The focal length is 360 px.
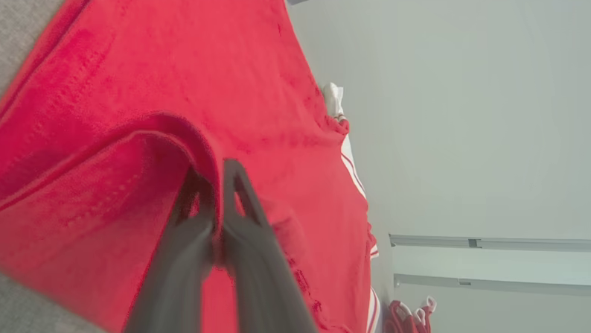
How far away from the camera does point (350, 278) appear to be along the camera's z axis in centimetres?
36.1

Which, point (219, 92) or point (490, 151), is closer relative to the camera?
point (219, 92)

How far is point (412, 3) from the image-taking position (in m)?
0.673

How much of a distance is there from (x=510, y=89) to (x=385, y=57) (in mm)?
256

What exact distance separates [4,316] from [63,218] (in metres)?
0.033

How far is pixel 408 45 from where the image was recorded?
2.436 ft

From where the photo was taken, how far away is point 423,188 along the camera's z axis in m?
1.125

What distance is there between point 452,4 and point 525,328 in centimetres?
96.6

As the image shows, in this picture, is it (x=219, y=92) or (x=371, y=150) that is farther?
(x=371, y=150)

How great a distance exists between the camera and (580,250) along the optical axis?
1221 millimetres

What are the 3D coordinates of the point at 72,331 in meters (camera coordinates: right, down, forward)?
(-0.076, 0.058, 0.116)

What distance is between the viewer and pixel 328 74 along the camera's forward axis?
2.696ft

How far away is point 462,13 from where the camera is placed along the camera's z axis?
26.80 inches

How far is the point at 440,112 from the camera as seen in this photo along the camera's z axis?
87.9cm

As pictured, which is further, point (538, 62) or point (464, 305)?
point (464, 305)

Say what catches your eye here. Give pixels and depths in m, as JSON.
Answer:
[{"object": "curled red cloth", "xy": [164, 83], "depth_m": 0.159}]

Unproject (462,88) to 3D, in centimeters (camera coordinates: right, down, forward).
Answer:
(34.0, -16.3, 81.6)

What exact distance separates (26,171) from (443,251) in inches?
55.39
